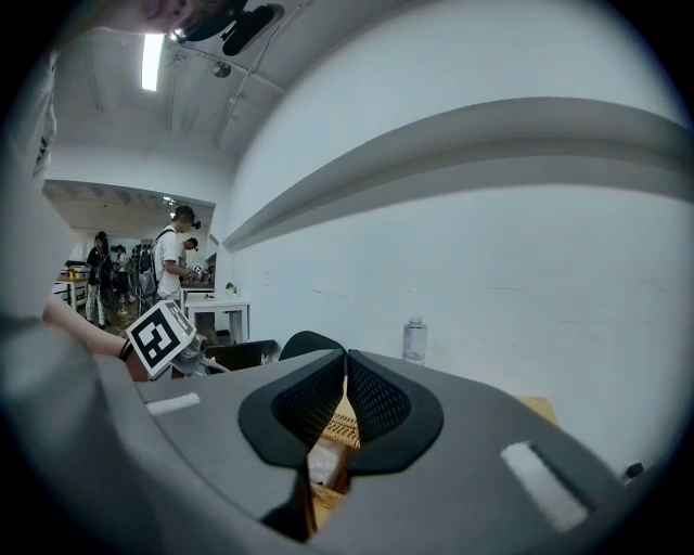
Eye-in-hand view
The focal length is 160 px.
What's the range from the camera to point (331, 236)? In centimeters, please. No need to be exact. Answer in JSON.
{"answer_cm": 73}

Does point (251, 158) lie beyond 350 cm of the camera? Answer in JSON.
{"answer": false}

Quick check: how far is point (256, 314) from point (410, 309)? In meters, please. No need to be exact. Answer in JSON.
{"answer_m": 1.32}

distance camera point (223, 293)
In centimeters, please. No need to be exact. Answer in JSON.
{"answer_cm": 177}

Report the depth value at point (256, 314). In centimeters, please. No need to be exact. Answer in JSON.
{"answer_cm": 130}

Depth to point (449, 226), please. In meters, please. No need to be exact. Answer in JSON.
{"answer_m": 0.42}

